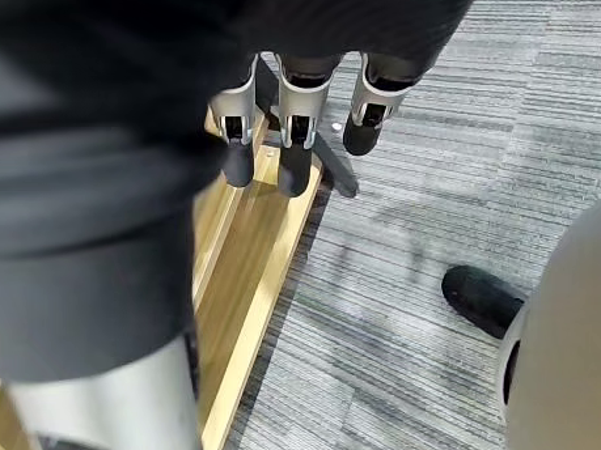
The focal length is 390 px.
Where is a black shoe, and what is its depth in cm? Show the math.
Location: (475, 293)
Opposite edges: (466, 318), (492, 276)
Apparent span = sqrt((492 - 466)^2 + (318 - 276)^2) = 49 px
Real span ≈ 6.6 cm
Distance = focal length * real span / apparent span = 390 * 6.6 / 49 = 52.5 cm
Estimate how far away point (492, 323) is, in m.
0.485
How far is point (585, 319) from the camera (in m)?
0.148
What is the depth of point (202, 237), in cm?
40.3
